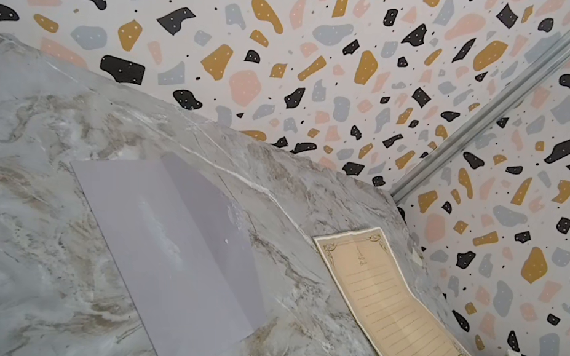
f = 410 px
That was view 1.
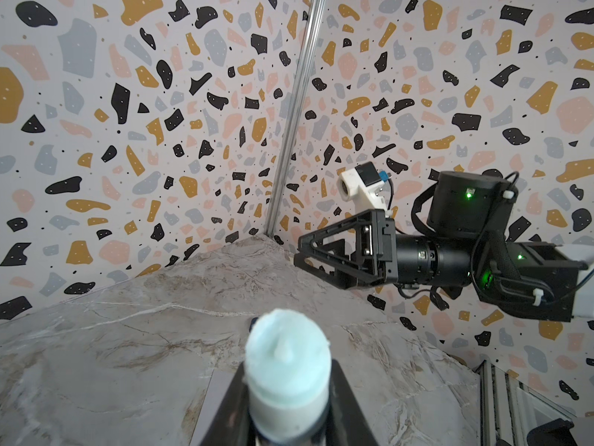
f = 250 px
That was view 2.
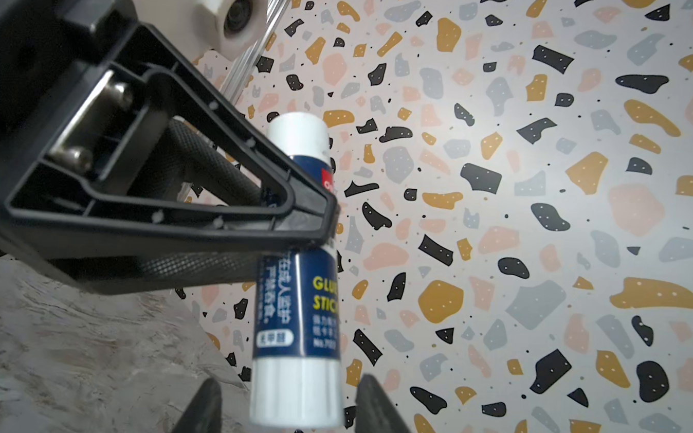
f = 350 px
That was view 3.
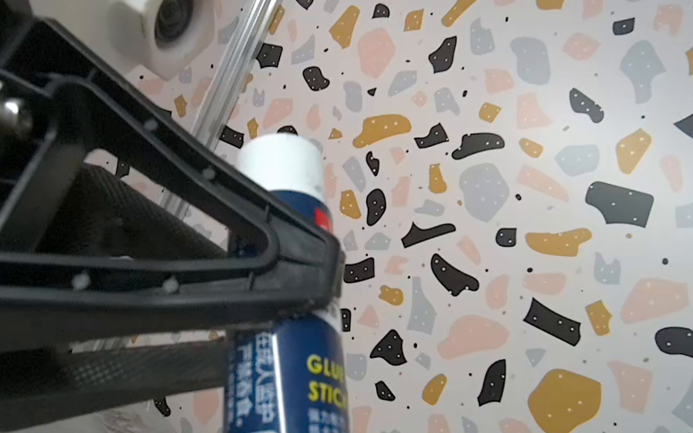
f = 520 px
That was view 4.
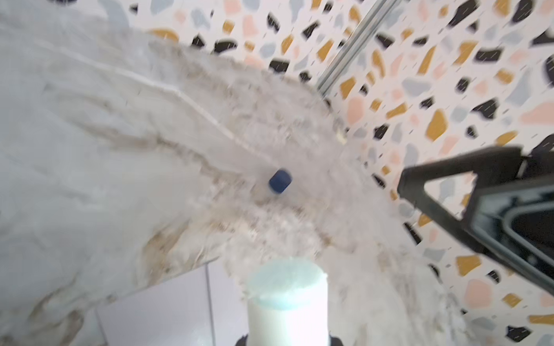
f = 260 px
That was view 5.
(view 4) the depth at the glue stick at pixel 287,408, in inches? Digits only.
3.6

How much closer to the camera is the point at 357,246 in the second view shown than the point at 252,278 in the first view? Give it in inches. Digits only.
8.9

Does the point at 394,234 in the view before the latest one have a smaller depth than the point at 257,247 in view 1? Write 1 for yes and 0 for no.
0

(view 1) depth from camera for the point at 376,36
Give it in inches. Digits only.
25.8

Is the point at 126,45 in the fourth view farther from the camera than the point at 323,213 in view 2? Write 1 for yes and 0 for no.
0

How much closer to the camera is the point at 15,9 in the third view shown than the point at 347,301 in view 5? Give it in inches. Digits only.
10.7

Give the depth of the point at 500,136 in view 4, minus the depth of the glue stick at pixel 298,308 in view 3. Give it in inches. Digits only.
20.3

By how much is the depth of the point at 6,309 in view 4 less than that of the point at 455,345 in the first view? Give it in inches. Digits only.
24.5

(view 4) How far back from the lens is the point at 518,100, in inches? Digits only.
24.0

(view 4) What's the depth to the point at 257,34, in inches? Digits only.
31.2

